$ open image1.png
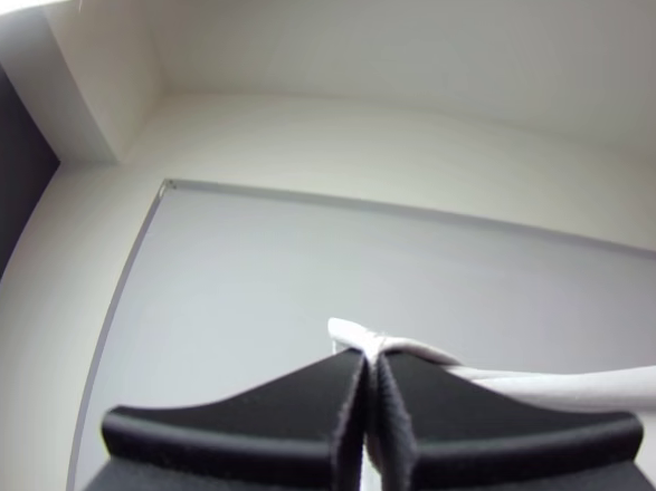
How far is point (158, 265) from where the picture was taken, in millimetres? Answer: 929 millimeters
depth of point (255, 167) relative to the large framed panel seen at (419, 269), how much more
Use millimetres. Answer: 211 millimeters
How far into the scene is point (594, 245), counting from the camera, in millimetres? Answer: 827 millimeters
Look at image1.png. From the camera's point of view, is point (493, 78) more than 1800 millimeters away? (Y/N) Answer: N
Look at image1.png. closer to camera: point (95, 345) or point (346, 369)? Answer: point (346, 369)
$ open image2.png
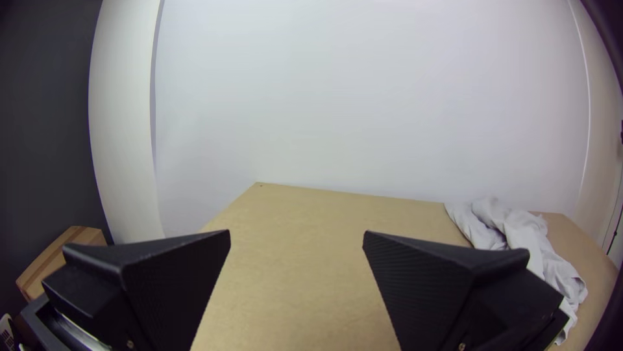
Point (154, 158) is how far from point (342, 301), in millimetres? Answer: 733 millimeters
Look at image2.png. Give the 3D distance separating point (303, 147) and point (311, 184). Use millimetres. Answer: 100 millimeters
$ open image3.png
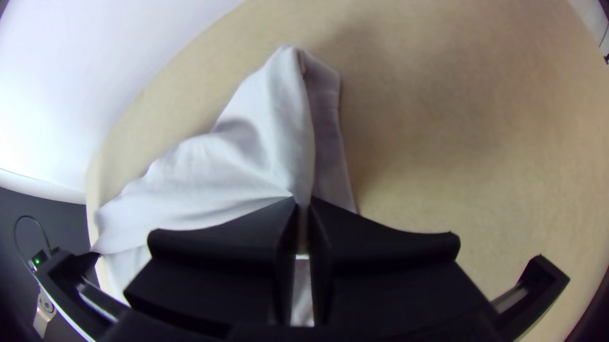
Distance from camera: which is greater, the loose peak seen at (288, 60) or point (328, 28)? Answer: point (328, 28)
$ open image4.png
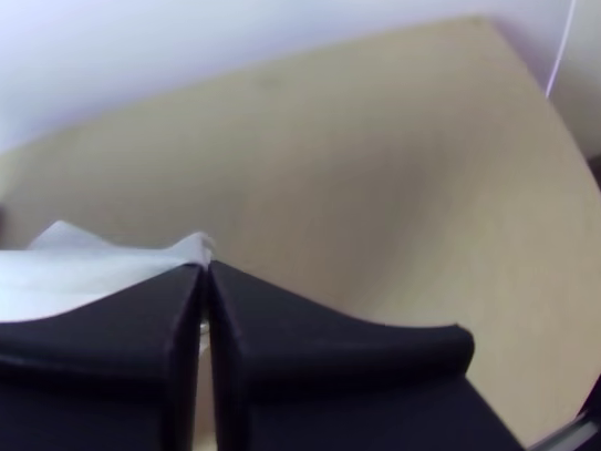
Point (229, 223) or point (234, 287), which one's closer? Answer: point (234, 287)
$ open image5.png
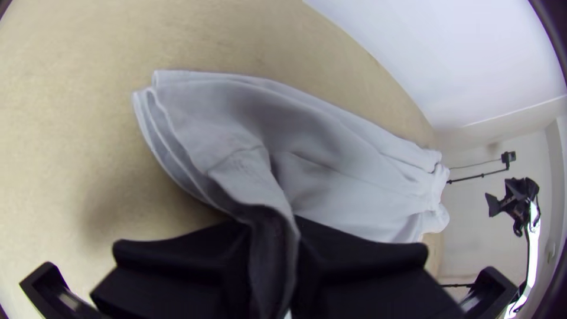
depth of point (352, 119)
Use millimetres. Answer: 189 millimeters
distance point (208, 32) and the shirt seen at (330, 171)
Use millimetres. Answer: 140 millimeters
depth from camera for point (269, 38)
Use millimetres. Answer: 150 millimeters
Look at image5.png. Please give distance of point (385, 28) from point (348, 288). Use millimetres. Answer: 373 millimeters
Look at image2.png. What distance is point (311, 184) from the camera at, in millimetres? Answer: 583 millimeters
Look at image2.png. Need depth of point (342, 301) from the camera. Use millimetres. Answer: 232 millimeters
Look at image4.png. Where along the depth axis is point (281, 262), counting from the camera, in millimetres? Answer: 331 millimeters
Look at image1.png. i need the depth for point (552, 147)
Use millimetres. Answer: 1006 millimeters
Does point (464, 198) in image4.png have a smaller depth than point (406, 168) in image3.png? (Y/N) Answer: N
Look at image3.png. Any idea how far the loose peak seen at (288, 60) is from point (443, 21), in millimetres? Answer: 115 millimeters
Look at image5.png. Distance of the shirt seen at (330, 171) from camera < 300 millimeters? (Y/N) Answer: Y
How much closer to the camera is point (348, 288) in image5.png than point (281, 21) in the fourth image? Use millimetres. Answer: 387 millimeters
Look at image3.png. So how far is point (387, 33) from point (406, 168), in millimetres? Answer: 92 millimeters
